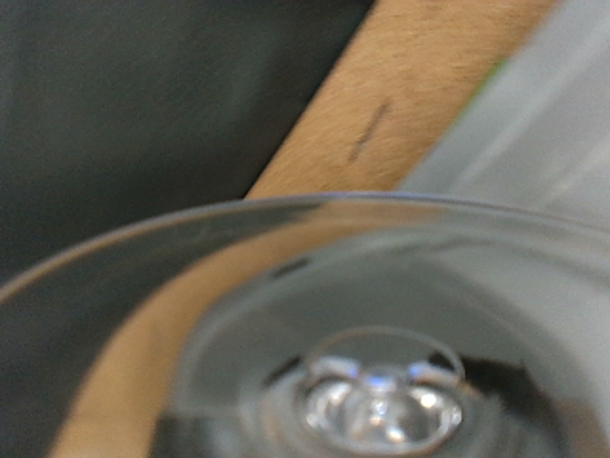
Guess how far the spot at pixel (134, 155) is from the lens. Estimated at 325 mm.
Roughly how far is the spot at pixel (490, 168) from the spot at pixel (147, 128) in the actual scene? Around 203 mm, point to point.
what is distance between the spot at pixel (323, 168) and the spot at pixel (134, 155) That's roughly 126 mm.
From the camera's viewpoint, is the spot at pixel (170, 111) closer in than the spot at pixel (20, 88)? Reply YES or NO. NO
Quick one: the spot at pixel (147, 128) nearer the lens than the spot at pixel (490, 168)? Reply YES or NO. NO
The spot at pixel (323, 168) — depth? Its depth is about 394 mm.
The spot at pixel (345, 145) is less than 200 mm from camera, true? Reply YES or NO. NO
